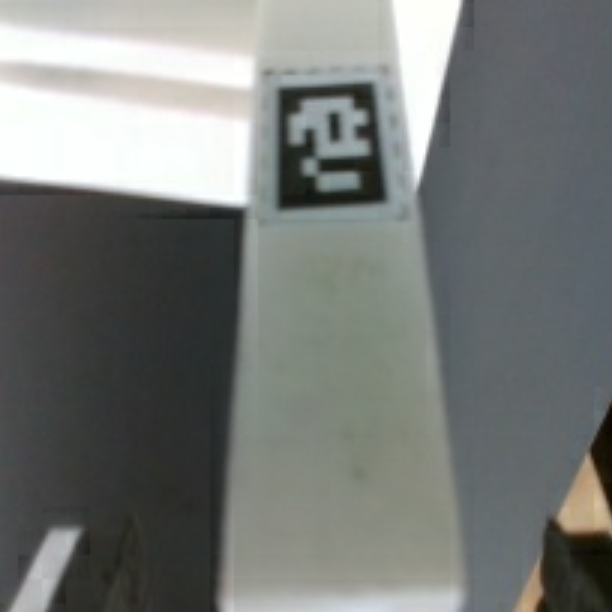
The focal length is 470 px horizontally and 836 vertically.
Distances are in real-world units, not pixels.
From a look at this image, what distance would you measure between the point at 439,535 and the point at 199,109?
12.4 centimetres

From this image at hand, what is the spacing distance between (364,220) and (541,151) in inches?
6.27

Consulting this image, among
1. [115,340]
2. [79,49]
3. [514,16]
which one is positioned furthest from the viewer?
[115,340]

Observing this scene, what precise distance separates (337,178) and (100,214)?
5.68 inches

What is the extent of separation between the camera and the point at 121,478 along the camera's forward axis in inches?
10.32

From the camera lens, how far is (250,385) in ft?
0.240

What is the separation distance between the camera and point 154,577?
297 millimetres

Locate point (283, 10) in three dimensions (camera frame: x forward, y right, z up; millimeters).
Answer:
(115, -5, 40)

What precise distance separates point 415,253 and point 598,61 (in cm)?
16.2

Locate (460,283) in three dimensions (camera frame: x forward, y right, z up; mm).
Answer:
(236, 77, 6)

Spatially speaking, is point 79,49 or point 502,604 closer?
point 79,49

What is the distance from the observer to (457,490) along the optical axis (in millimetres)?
297

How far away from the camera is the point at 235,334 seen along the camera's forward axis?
0.234m

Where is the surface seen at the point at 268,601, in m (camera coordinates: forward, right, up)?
(0.061, -0.005, -0.021)

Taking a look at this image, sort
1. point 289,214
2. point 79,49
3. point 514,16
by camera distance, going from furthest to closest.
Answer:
point 514,16 > point 79,49 > point 289,214

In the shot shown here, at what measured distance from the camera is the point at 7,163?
16.0 centimetres

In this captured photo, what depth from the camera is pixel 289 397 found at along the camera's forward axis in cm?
7.2

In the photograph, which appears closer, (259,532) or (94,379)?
(259,532)

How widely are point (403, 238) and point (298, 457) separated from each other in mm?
32

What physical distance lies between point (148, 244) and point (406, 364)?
16.1 cm

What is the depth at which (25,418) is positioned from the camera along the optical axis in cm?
24.0

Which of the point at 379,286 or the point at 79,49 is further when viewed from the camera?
the point at 79,49

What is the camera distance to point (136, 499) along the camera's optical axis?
0.883 feet
